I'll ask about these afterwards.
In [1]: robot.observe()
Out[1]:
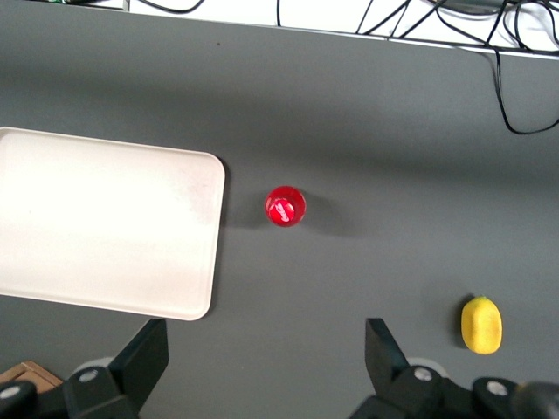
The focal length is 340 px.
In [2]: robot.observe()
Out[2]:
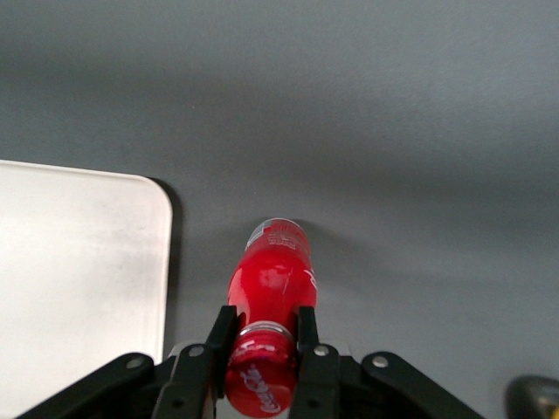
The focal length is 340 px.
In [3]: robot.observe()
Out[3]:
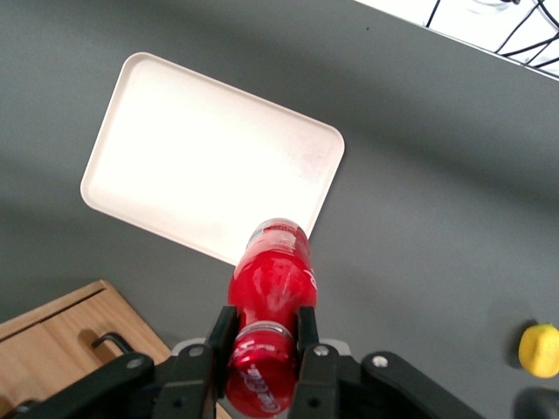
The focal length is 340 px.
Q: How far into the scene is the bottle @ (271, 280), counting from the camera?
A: 15.8 centimetres from the camera.
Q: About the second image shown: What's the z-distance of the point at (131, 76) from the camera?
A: About 30.0 centimetres.
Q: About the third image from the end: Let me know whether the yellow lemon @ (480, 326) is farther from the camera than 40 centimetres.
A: Yes.
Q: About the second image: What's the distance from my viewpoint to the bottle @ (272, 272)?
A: Maybe 16.5 centimetres.
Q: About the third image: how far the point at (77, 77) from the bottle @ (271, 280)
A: I'd say 56.8 centimetres.
